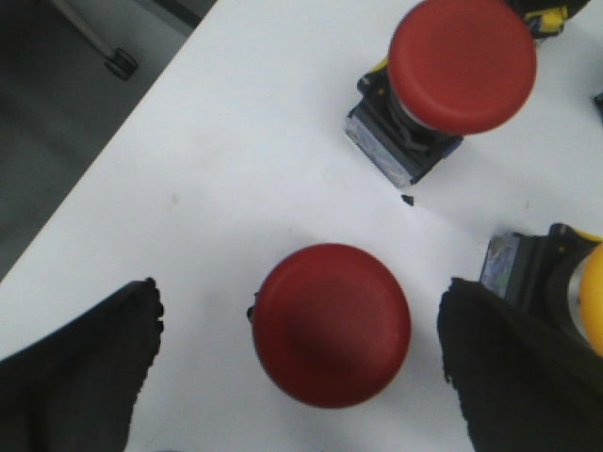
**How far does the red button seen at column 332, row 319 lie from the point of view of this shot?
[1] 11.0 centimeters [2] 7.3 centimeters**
1

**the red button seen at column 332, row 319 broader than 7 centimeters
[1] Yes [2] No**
2

